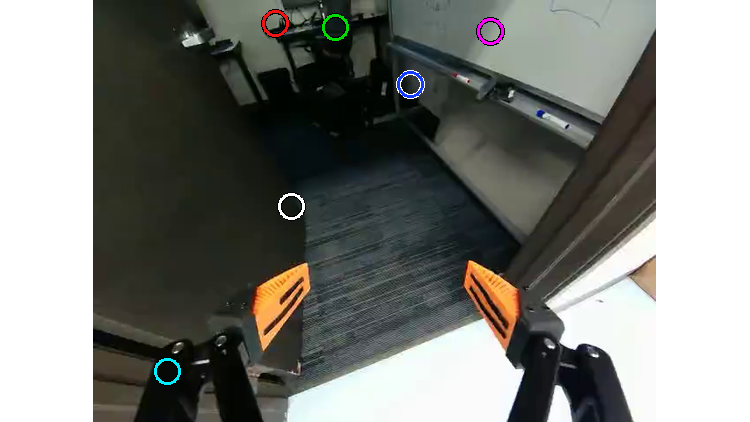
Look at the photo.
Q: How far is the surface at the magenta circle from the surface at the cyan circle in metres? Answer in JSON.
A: {"value_m": 1.230}
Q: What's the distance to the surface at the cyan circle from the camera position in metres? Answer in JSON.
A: {"value_m": 0.087}
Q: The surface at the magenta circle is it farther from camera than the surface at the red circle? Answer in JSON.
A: {"value": false}
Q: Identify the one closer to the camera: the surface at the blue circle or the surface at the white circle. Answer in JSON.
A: {"value": "surface at the white circle"}
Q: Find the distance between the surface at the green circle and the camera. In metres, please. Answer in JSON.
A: {"value_m": 1.733}
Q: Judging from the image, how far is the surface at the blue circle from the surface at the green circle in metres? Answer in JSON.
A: {"value_m": 0.894}
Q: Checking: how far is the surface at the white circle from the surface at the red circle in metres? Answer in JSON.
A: {"value_m": 2.560}
